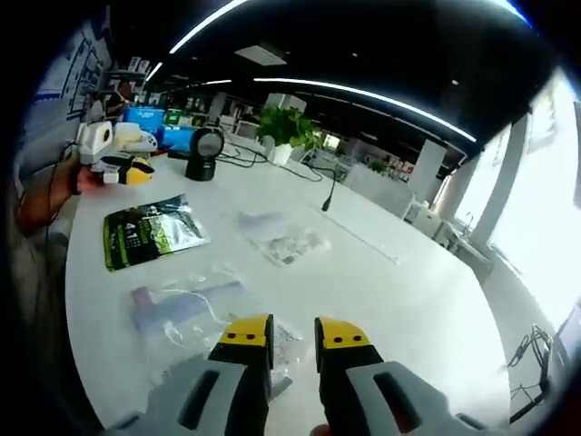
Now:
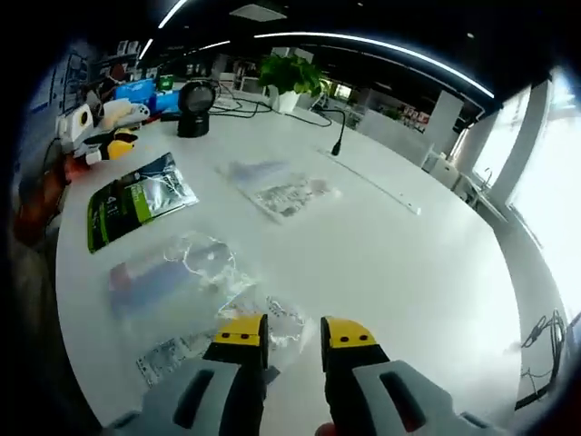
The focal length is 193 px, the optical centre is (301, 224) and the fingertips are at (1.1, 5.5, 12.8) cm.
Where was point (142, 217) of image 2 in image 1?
[163, 250]
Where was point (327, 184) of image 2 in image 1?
[319, 238]
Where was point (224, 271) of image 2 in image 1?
[238, 306]
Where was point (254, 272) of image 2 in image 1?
[262, 308]
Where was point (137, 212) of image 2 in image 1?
[157, 243]
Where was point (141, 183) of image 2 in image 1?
[158, 218]
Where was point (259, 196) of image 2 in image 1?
[263, 245]
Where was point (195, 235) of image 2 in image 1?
[210, 273]
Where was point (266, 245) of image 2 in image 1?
[272, 287]
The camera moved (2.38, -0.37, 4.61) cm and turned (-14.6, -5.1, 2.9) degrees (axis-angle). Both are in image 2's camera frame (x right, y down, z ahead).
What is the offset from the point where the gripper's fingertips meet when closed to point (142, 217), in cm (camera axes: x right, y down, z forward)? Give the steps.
In image 1: (163, 250)
Lens distortion: too large to triangulate
Depth by eye ≈ 16.3 cm
Right of the camera ≈ -18.0 cm
Down from the camera ≈ -0.7 cm
Offset = (right, down, depth) - fingertips = (-18.0, -0.7, 16.3) - (1.1, 5.5, 12.8) = (-19.1, -6.2, 3.5) cm
Between the fingers? no
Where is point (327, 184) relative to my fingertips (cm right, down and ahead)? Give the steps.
In image 1: (319, 238)
Lens distortion: small
Without the rotation = (319, 238) rotated by (14.6, 5.1, -2.9) degrees = (336, 187)
Disparity in x = 336 - 327 = 9 px, too small to triangulate
Depth by eye ≈ 33.3 cm
Right of the camera = (x - centre x) * depth / focal length = (327 - 301) * 33.3 / 193 = 4.5 cm
Down from the camera = (y - centre y) * depth / focal length = (184 - 224) * 33.3 / 193 = -6.9 cm
Offset = (right, down, depth) - fingertips = (4.5, -6.9, 33.3) - (1.1, 5.5, 12.8) = (3.4, -12.4, 20.5) cm
Between the fingers? no
